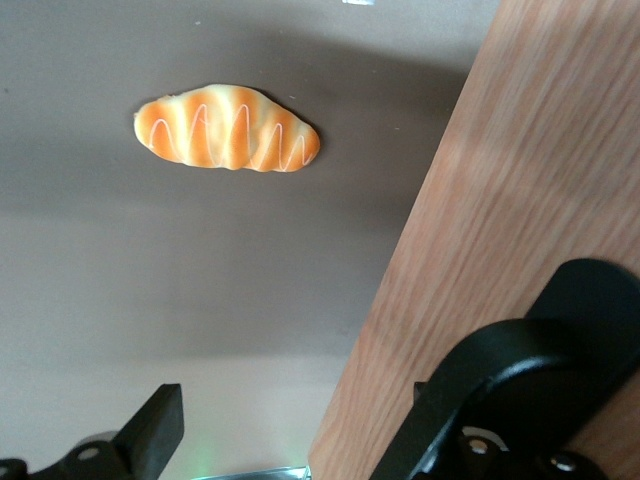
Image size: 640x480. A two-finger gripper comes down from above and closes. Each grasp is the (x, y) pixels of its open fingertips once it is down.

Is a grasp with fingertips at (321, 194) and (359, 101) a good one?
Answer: No

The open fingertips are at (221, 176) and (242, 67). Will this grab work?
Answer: Yes

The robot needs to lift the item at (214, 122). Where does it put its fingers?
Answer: [[231, 173], [237, 68]]

